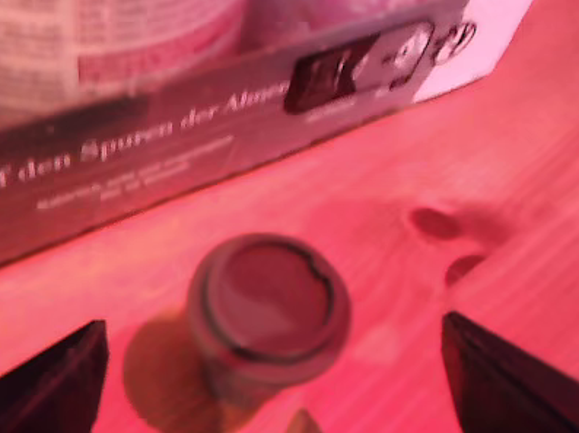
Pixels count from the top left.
> Give the 3D distance separating pixel (88, 317) and pixel (118, 34). A rough figure will do. Reply in plain English.
Just about 0.08 metres.
> Is pixel (136, 276) nearer to the camera than pixel (229, 309), or the other way round? Reply in plain English.
Going with pixel (229, 309).
> Along the viewing direction, how far away is pixel (118, 34)? A rough figure will do. Reply in plain English.
Roughly 0.13 metres from the viewpoint.
> Identify whichever of pixel (328, 175) and pixel (88, 317) lies farther from the camera. Reply in plain English.
It's pixel (328, 175).
